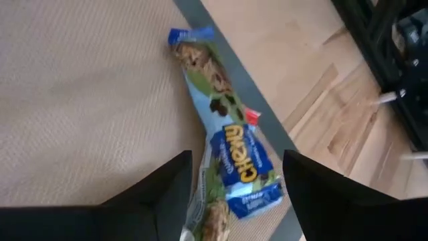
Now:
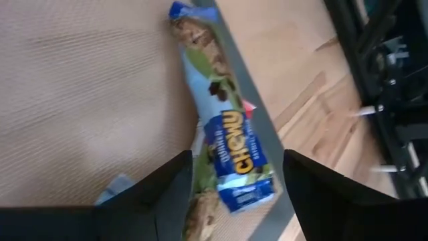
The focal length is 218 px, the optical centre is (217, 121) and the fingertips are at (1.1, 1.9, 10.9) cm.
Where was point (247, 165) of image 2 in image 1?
[251, 173]
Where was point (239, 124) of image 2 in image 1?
[241, 136]
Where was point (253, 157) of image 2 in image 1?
[258, 165]
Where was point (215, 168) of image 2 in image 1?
[222, 179]
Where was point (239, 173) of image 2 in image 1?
[244, 181]
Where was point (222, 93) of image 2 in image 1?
[222, 108]
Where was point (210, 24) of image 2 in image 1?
[207, 43]
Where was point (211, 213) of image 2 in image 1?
[224, 220]
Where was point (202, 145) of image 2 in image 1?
[210, 158]
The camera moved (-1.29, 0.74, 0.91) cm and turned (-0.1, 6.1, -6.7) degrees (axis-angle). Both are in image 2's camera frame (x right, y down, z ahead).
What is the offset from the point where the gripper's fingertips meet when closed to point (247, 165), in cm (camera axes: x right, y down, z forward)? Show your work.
Match in image 1: (251, 173)
Lens distortion: small
With the camera's turn undone = (251, 173) rotated by (0.1, -6.1, 6.7) degrees = (221, 174)
Disparity in x = 221 - 247 = -26 px
Pixels from centre = 221 - 217 = 4 px
Depth = (focal length * move right - pixels from centre * move ahead) / disparity = (218 * (-1.29) - 4 * 0.91) / (-26) = (-281.22 - 3.64) / (-26) = -284.86 / (-26) = 11.0 cm
Right of the camera = (x - centre x) * depth / focal length = (247 - 217) * 11.0 / 218 = 1.5 cm
Down from the camera = (y - centre y) * depth / focal length = (165 - 121) * 11.0 / 218 = 2.2 cm
Offset = (right, down, depth) - fingertips = (1.5, 2.2, 11.0) - (1.1, 1.9, 10.9) = (0.4, 0.3, 0.1) cm
Would the fingertips close on that exact spot? yes
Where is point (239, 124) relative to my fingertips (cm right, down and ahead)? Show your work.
Match in image 1: (241, 136)
Lens distortion: small
With the camera's turn undone = (241, 136) rotated by (0.1, -6.1, 6.7) degrees = (216, 137)
Disparity in x = 216 - 239 = -23 px
Pixels from centre = 216 - 217 = -1 px
Depth = (focal length * move right - pixels from centre * move ahead) / disparity = (218 * (-1.29) - (-1) * 0.91) / (-23) = (-281.22 - (-0.91)) / (-23) = -280.31 / (-23) = 12.2 cm
Right of the camera = (x - centre x) * depth / focal length = (239 - 217) * 12.2 / 218 = 1.2 cm
Down from the camera = (y - centre y) * depth / focal length = (124 - 121) * 12.2 / 218 = 0.2 cm
Offset = (right, down, depth) - fingertips = (1.2, 0.2, 12.2) - (1.1, 1.9, 10.9) = (0.1, -1.7, 1.3) cm
Would the fingertips close on that exact spot? no
